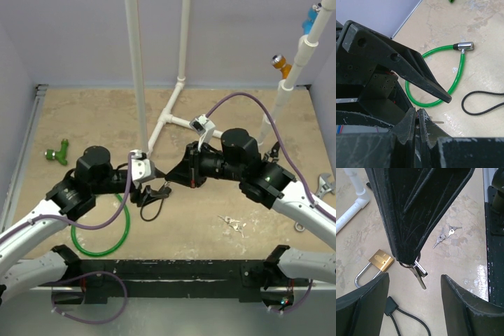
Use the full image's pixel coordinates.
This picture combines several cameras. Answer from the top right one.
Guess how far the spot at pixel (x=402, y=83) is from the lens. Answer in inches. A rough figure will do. Approximately 22 in
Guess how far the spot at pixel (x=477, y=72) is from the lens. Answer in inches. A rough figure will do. Approximately 16 in
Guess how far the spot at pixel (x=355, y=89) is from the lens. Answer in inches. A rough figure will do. Approximately 7 in
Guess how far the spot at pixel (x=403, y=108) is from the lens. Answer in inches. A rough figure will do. Approximately 20 in
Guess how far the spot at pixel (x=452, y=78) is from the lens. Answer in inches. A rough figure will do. Approximately 17 in
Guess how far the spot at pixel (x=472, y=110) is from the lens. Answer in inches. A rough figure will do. Approximately 15 in
